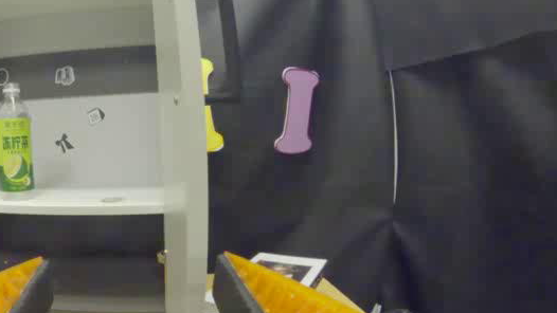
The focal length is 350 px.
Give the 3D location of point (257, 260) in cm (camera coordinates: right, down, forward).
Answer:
(-3.2, 27.5, 77.6)

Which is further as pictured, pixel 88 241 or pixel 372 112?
pixel 372 112

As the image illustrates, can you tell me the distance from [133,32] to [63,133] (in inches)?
11.69

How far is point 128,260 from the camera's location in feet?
2.402

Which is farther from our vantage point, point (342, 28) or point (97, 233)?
point (342, 28)

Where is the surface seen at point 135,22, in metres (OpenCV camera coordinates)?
(-0.286, -0.329, 0.625)

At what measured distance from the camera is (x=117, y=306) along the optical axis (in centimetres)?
53.7

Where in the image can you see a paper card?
[286, 268]

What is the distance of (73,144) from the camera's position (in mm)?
609

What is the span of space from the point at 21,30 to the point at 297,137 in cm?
82.6

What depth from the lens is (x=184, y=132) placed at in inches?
8.99

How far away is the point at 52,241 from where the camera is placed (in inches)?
26.51

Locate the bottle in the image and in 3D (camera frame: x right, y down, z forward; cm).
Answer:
(14, 142), at (-40.8, -2.0, 41.2)

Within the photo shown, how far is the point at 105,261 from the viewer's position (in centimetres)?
70.5

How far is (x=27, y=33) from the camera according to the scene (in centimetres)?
53.9

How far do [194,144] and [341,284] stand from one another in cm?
115.6

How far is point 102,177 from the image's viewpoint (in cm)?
63.8

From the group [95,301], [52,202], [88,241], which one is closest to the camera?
[52,202]

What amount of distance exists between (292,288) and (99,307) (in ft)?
1.889
